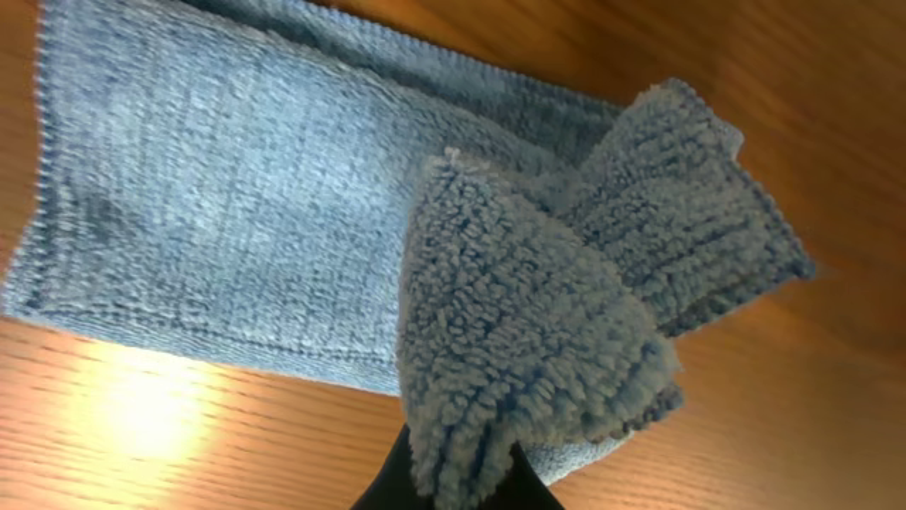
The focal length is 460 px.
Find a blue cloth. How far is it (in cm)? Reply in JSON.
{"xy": [256, 121], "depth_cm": 13.2}
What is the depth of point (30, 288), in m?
0.132
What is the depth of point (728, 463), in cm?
21.7
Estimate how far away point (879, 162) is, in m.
0.187
